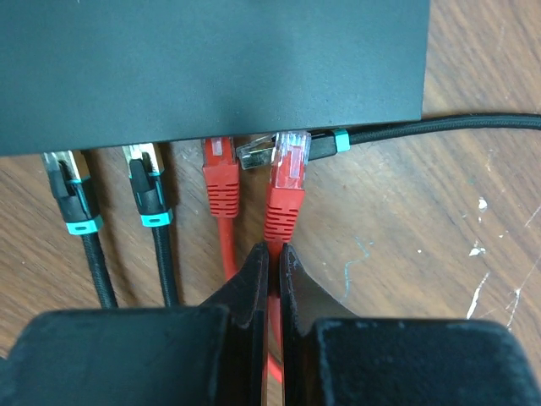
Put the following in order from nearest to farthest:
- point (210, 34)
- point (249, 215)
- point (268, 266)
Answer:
point (210, 34) < point (268, 266) < point (249, 215)

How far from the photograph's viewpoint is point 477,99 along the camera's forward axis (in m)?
0.138

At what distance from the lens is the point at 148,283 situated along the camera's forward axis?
0.158 metres

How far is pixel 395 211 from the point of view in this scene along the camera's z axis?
0.506 feet

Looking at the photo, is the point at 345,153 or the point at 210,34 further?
the point at 345,153

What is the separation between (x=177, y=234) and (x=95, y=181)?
0.134 ft

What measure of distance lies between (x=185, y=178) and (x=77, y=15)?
0.218ft

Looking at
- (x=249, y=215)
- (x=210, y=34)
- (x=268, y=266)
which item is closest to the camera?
(x=210, y=34)

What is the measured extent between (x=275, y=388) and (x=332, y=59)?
0.174 meters

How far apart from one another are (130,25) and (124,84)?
0.016 meters

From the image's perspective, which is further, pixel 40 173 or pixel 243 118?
pixel 40 173

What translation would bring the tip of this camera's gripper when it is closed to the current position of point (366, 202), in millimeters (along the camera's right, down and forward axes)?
(42, -21, 2)

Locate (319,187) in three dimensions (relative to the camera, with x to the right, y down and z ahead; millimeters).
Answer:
(18, -9, 147)

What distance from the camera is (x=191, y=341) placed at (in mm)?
32

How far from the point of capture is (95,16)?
0.091 meters

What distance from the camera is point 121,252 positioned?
0.497 ft

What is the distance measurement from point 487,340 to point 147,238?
142mm

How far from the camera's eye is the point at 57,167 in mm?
120

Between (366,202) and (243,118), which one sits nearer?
(243,118)

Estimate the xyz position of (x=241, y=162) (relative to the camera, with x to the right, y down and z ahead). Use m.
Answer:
(-0.014, -0.018, 0.132)

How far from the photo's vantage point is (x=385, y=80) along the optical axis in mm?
102

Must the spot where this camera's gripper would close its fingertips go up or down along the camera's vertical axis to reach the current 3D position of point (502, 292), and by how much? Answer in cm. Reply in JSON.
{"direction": "down", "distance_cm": 2.7}

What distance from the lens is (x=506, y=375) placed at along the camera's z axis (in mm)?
30

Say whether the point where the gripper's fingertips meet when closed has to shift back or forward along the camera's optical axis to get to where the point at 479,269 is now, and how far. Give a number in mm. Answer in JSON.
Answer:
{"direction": "forward", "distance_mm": 20}

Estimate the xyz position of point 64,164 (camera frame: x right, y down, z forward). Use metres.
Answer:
(-0.078, -0.016, 0.121)

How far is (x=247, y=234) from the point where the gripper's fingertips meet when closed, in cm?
1.4
